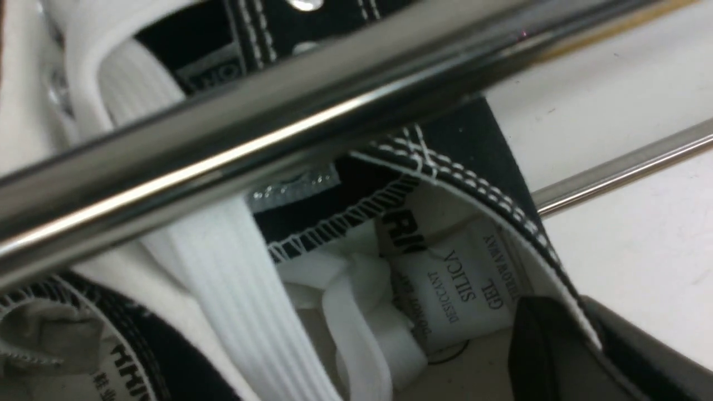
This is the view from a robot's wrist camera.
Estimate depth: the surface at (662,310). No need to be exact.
24 centimetres
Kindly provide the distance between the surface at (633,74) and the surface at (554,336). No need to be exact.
23 centimetres
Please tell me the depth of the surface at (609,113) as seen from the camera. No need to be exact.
27 centimetres
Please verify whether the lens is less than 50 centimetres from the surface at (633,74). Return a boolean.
True
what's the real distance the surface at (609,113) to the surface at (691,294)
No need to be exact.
10 centimetres
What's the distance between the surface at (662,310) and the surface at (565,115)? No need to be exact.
11 centimetres
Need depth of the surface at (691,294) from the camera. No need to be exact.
24 centimetres
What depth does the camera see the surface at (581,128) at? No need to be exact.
27 centimetres
